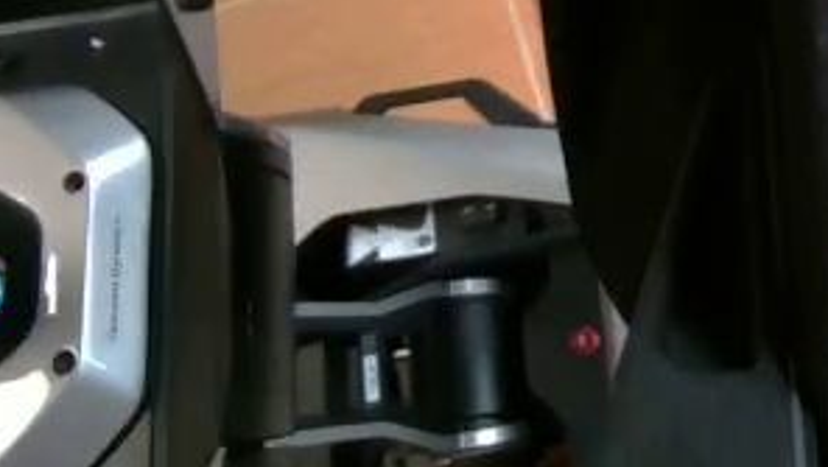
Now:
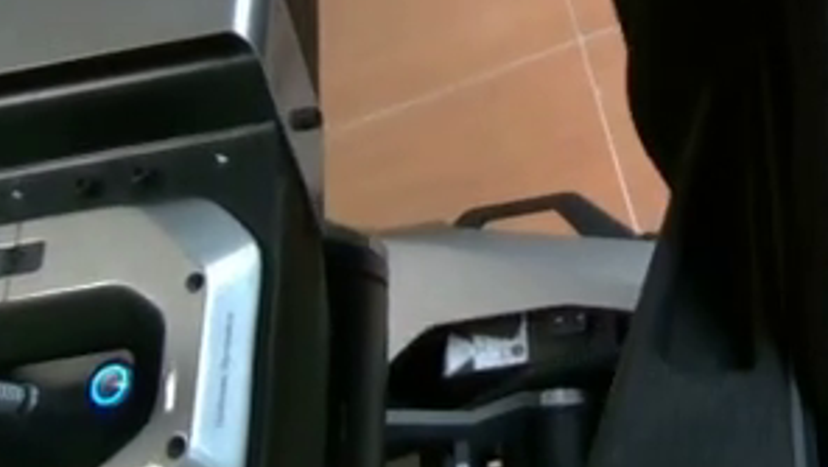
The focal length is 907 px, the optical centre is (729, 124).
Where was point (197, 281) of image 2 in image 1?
[76, 180]
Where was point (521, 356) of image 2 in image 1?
[429, 246]
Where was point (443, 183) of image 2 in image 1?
[339, 66]
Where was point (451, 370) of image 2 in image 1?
[354, 260]
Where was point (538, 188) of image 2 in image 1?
[442, 74]
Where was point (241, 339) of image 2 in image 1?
[133, 245]
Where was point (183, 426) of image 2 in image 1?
[70, 340]
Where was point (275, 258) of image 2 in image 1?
[167, 156]
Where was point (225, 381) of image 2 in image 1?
[116, 291]
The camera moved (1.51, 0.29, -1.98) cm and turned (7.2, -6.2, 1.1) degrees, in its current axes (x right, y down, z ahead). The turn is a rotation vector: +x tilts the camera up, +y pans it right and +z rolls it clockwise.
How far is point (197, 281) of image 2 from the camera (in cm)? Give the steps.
Same point in image 1: (76, 180)
Lens distortion: too large to triangulate
Depth by eye: about 35.1 cm
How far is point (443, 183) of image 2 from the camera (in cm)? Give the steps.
Same point in image 1: (339, 66)
Lens distortion: small
With the camera's turn undone = (339, 66) rotated by (-7.2, 6.2, -1.1) degrees = (451, 187)
Disparity in x = 451 - 443 = 8 px, too small to triangulate
Depth by eye: about 129.5 cm
